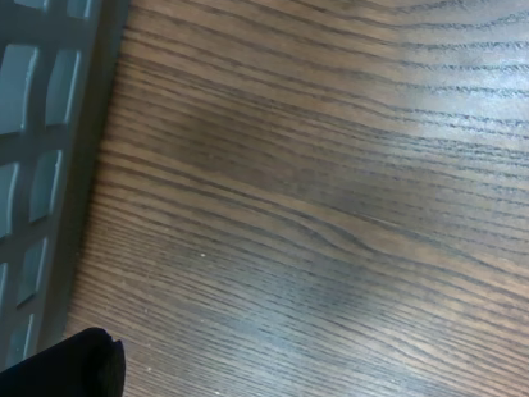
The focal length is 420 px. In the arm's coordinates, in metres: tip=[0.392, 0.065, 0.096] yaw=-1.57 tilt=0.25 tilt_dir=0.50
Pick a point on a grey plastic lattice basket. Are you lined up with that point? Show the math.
Grey plastic lattice basket: pixel (12, 35)
Going straight down, the gripper lands at: (338, 227)
Error right in the image ≈ -0.081 m
Error up in the image ≈ 0.072 m
Image right, in the arm's axes = (cos(yaw), sin(yaw)) = (cos(-1.57), sin(-1.57)) = (0.001, -1.000)
Image up, in the arm's axes = (-sin(yaw), cos(yaw)) = (1.000, 0.001)
Move = error right * image right + error up * image up = -0.081 * (0.001, -1.000) + 0.072 * (1.000, 0.001) = (0.072, 0.081) m
Target = tip + move = (0.392, 0.065) + (0.072, 0.081) = (0.464, 0.146) m
Distance to move = sqrt(0.072^2 + 0.081^2) = 0.108 m
Lined up (within 0.02 m)? 0.108 >= 0.02, so no
